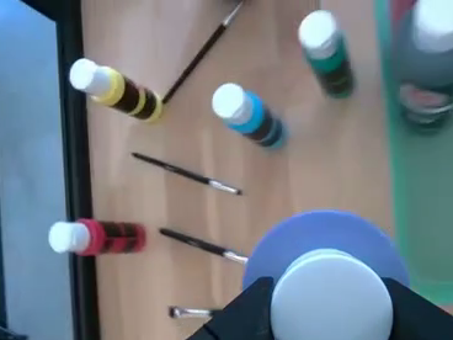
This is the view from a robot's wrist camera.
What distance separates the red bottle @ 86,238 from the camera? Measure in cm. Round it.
Its depth is about 36 centimetres.

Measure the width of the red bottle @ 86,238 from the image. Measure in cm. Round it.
It measures about 3 centimetres.

